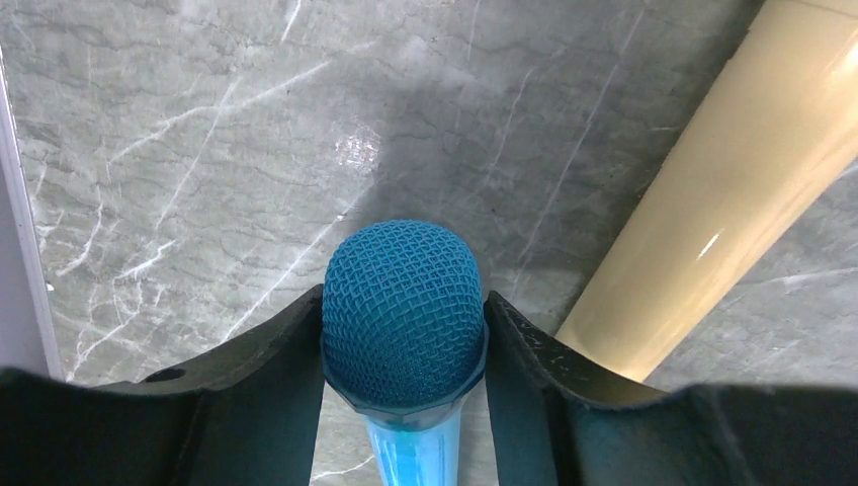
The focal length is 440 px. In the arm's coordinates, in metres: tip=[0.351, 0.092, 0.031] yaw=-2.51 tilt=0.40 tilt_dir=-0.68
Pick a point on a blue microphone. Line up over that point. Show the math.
Blue microphone: pixel (403, 323)
Where the gripper would land: (409, 297)
Error right in the image ~ 0.003 m
Error up in the image ~ 0.014 m, ignoring height (the point only appears below the landing spot because of the viewpoint)
Image right, in the arm's axes = (cos(yaw), sin(yaw)) = (cos(-2.51), sin(-2.51)) = (-0.807, -0.590)
Image up, in the arm's axes = (-sin(yaw), cos(yaw)) = (0.590, -0.807)
Move = error right * image right + error up * image up = 0.003 * (-0.807, -0.590) + 0.014 * (0.590, -0.807) = (0.006, -0.013) m
Goal = tip + move = (0.351, 0.092) + (0.006, -0.013) = (0.357, 0.079) m
Length of the move = sqrt(0.006**2 + (-0.013)**2) = 0.014 m
Lined up to begin with (within 0.02 m)? 0.014 < 0.02, so yes
